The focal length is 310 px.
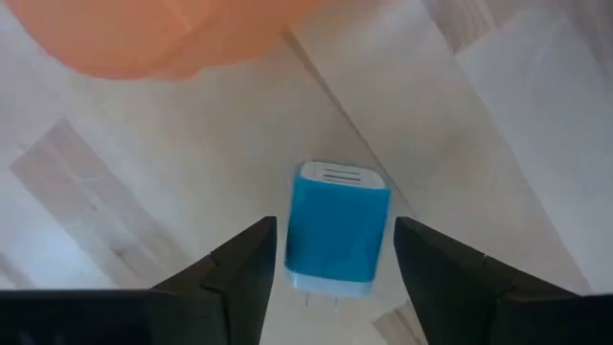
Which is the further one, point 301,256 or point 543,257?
point 543,257

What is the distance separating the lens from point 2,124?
0.435 ft

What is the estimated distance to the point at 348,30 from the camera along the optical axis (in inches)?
4.49

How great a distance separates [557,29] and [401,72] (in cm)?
5.6

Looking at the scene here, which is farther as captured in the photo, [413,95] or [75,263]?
[75,263]

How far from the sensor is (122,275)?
0.15 metres

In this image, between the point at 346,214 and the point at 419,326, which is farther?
the point at 419,326

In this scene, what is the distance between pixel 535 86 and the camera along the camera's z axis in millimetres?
114

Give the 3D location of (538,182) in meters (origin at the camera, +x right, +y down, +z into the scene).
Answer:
(0.092, 0.003, 0.123)

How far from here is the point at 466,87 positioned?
0.12 m

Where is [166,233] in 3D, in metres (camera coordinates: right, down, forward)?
(-0.065, 0.027, 0.140)

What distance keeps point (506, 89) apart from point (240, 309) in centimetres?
11.8

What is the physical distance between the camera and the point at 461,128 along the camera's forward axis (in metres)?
0.12

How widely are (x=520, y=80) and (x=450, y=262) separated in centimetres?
8.3

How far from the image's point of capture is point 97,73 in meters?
0.12

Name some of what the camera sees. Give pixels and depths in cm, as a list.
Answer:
- blue charger cube (337,235): 9.9 cm

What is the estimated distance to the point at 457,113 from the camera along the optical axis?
0.12 metres

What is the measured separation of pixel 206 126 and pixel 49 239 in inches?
3.81
